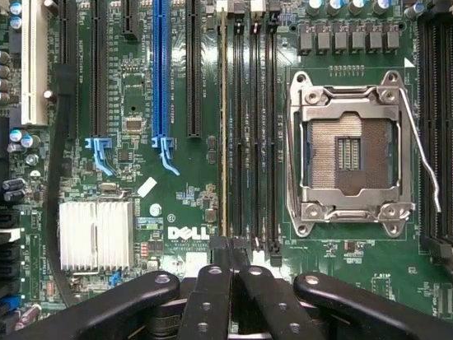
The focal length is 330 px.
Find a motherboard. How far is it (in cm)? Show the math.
Pixel: (250, 102)
Edges: (9, 137), (441, 137)
Size in pixels = 441 - 9 = 432 px
Real size ≈ 27.0 cm
Distance = focal length * real size / size in pixels = 330 * 27.0 / 432 = 20.6 cm
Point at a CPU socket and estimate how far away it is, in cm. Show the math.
Pixel: (349, 136)
Edges: (348, 87), (350, 223)
Size in pixels = sqrt((350 - 348)^2 + (223 - 87)^2) = 136 px
Real size ≈ 8.3 cm
Distance = focal length * real size / size in pixels = 330 * 8.3 / 136 = 20.1 cm
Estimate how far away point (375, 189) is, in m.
0.194
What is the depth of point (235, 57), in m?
0.203
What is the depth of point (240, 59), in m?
0.203
